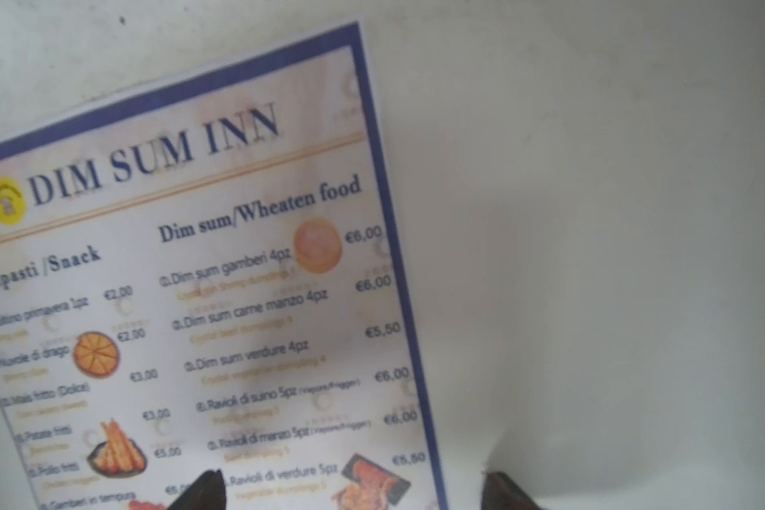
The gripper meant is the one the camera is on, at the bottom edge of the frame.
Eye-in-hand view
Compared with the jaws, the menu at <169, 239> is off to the left.
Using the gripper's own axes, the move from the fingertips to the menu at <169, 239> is 5.2 cm left, 6.0 cm up and 2.5 cm forward.
